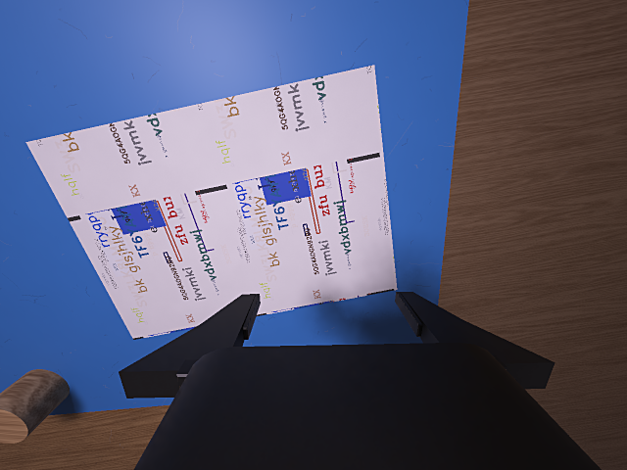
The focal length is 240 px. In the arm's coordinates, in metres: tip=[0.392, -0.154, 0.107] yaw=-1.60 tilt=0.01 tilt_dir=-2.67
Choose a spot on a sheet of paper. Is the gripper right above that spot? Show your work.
Sheet of paper: pixel (232, 202)
Going straight down, the gripper lands at: (317, 232)
Gap right in the image ~ -0.080 m
Gap up in the image ~ 0.031 m
Image right, in the arm's axes = (cos(yaw), sin(yaw)) = (cos(-1.60), sin(-1.60)) = (-0.029, -1.000)
Image up, in the arm's axes = (-sin(yaw), cos(yaw)) = (1.000, -0.029)
Move = gap right * image right + gap up * image up = -0.080 * (-0.029, -1.000) + 0.031 * (1.000, -0.029) = (0.033, 0.079) m
Target = tip + move = (0.392, -0.154) + (0.033, 0.079) = (0.425, -0.075) m
Distance to move = sqrt(0.033**2 + 0.079**2) = 0.086 m
Lined up (within 0.02 m)? 0.086 >= 0.02, so no
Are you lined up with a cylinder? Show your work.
Cylinder: pixel (29, 403)
Going straight down, the gripper lands at: (317, 232)
Gap right in the image ~ -0.302 m
Gap up in the image ~ -0.172 m
Image right, in the arm's axes = (cos(yaw), sin(yaw)) = (cos(-1.60), sin(-1.60)) = (-0.029, -1.000)
Image up, in the arm's axes = (-sin(yaw), cos(yaw)) = (1.000, -0.029)
Move = gap right * image right + gap up * image up = -0.302 * (-0.029, -1.000) + (-0.172) * (1.000, -0.029) = (-0.163, 0.307) m
Target = tip + move = (0.392, -0.154) + (-0.163, 0.307) = (0.229, 0.153) m
Distance to move = sqrt((-0.163)**2 + 0.307**2) = 0.348 m
Lined up (within 0.02 m)? 0.348 >= 0.02, so no
